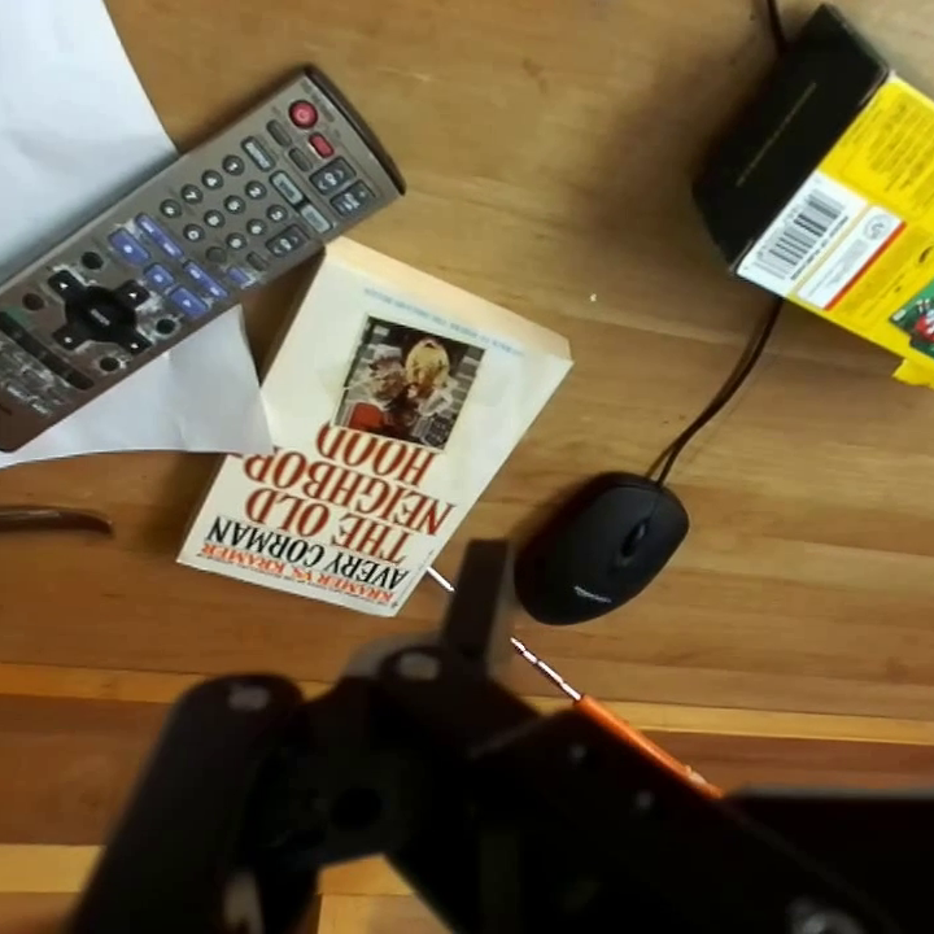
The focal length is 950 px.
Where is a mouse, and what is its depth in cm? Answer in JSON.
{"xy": [592, 559], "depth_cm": 45.4}
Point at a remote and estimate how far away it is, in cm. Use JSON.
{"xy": [292, 177], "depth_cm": 31.8}
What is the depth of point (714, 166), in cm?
34.2
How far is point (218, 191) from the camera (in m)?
0.317
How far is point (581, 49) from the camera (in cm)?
31.3
